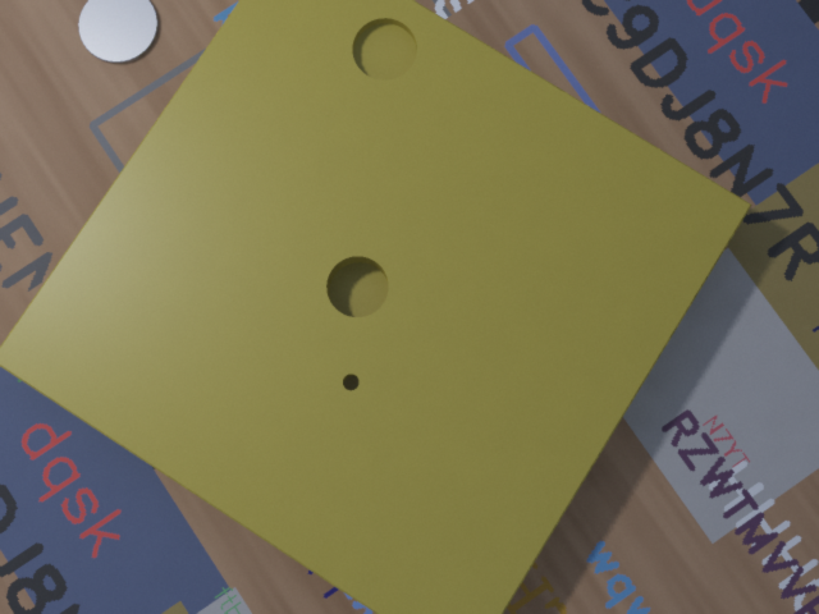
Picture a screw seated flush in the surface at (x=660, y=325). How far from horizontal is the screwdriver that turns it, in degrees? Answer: 90°
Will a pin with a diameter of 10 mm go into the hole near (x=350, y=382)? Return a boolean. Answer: false
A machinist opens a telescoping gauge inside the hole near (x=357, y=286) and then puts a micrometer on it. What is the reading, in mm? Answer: 18 mm
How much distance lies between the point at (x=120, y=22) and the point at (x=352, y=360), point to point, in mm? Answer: 131 mm
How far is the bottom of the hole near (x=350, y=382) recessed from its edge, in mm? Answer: 7 mm
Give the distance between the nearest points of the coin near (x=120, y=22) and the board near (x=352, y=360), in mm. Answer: 21 mm
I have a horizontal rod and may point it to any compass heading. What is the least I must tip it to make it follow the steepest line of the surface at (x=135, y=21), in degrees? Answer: 0°
